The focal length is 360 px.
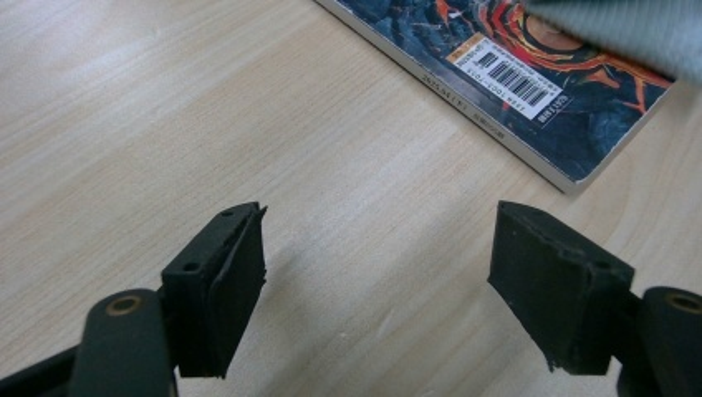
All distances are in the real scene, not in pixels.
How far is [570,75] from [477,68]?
0.034 m

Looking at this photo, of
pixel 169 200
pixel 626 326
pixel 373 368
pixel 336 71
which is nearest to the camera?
pixel 626 326

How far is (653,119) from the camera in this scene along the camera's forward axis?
0.434ft

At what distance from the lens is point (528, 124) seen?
0.124 metres

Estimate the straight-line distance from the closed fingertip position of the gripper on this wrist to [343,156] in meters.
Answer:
0.031

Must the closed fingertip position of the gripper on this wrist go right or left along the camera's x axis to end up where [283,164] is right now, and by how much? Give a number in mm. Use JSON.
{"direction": "left", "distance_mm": 34}

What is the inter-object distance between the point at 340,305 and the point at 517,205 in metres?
0.058

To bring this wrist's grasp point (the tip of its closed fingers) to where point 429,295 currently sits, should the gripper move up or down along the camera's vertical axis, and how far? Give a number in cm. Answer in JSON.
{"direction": "down", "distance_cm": 2.2}

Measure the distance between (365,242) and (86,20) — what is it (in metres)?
0.160

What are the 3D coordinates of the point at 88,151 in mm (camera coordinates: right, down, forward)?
(-98, -18, 133)

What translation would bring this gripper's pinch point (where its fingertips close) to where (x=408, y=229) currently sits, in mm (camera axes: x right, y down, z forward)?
(9, 3, 5)

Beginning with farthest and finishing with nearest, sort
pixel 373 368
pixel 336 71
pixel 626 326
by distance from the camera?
pixel 336 71, pixel 373 368, pixel 626 326

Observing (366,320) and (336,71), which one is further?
(336,71)

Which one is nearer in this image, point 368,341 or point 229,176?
point 368,341

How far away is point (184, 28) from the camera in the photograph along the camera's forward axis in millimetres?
156

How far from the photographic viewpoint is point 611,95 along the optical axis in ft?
0.417

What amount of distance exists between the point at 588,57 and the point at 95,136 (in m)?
0.189

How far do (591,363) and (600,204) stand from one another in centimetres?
7.3

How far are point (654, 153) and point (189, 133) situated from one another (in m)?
0.170

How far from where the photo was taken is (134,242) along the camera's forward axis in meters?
0.119

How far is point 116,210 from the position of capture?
12.3cm

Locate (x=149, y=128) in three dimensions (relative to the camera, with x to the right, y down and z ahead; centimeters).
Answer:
(-7.7, -2.7, 13.6)

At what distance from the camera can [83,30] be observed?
0.157m

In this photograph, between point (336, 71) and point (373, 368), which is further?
point (336, 71)

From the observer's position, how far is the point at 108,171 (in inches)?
5.10

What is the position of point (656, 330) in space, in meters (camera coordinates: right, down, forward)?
(0.045, 0.020, 0.053)

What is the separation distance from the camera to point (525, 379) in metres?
0.101
